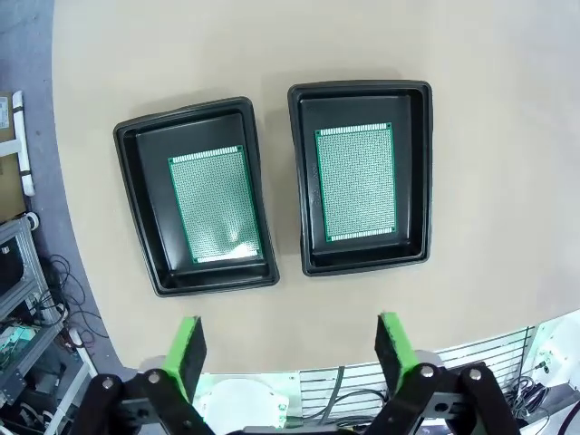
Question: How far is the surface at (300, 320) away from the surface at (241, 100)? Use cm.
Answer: 26.4 cm

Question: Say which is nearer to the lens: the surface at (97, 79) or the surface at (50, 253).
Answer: the surface at (97, 79)

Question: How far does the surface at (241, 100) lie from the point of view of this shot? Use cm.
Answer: 27.7 cm

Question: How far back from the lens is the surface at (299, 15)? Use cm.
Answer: 27.8 cm

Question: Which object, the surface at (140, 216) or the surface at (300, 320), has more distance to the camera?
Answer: the surface at (300, 320)

